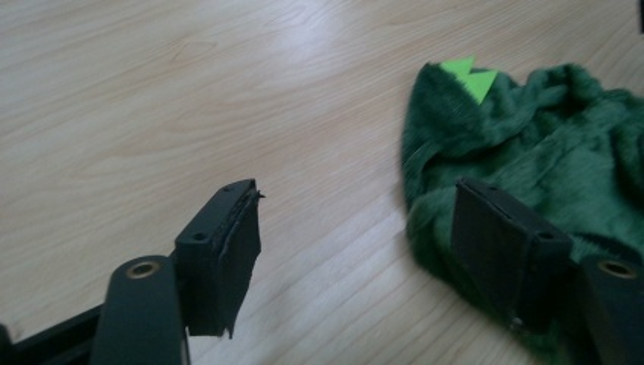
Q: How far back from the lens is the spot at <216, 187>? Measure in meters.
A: Approx. 0.170 m.
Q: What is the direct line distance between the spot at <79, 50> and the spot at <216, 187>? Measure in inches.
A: Approx. 5.8 in.
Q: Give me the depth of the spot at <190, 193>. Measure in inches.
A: Approx. 6.6 in.
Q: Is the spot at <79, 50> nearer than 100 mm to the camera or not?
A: No.
